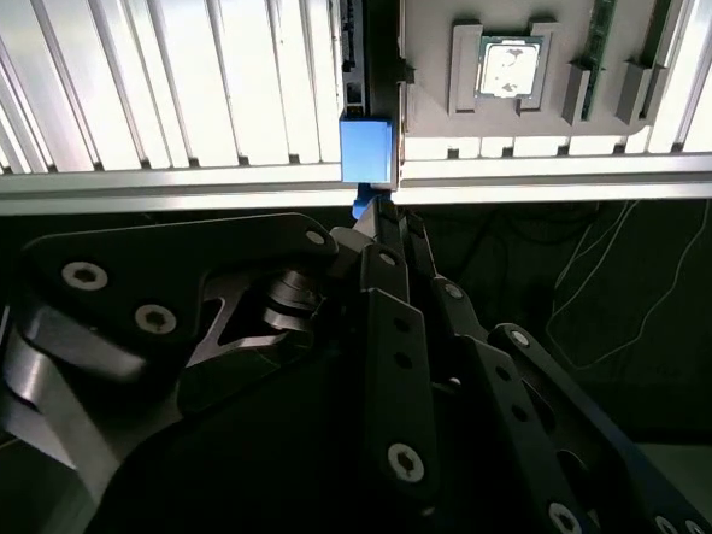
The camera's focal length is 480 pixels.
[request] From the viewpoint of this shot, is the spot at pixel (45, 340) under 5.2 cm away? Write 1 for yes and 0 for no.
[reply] 0
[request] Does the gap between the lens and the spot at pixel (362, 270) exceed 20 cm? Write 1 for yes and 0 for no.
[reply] 0
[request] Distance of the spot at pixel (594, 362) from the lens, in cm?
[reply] About 157.5 cm.
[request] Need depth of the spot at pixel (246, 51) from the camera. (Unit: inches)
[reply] About 12.7 in.
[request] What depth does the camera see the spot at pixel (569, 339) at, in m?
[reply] About 1.527 m.
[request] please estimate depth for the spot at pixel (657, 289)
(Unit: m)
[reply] About 1.413 m.
